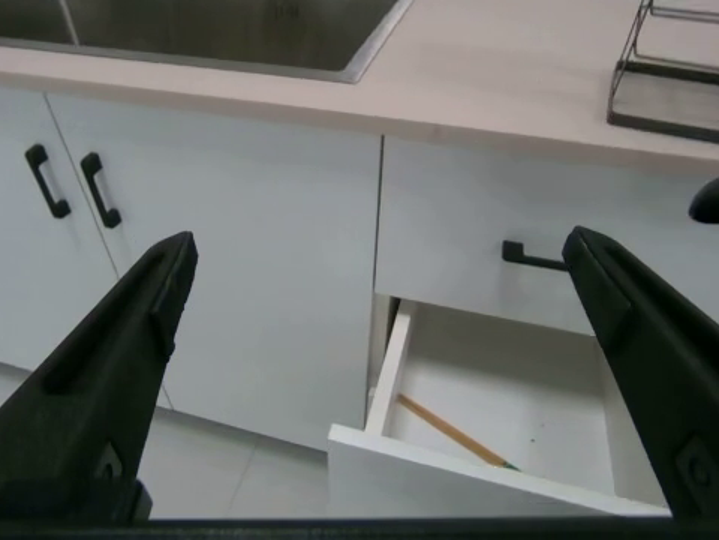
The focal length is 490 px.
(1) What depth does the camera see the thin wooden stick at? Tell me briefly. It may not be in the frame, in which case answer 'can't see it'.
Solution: From the viewpoint of this photo, the thin wooden stick is 67 cm away.
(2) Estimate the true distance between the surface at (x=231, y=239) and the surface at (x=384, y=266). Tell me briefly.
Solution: The real-world distance between the surface at (x=231, y=239) and the surface at (x=384, y=266) is approximately 20 cm.
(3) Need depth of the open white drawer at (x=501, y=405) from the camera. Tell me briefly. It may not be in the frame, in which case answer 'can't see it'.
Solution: The open white drawer at (x=501, y=405) sits 71 cm from the camera.
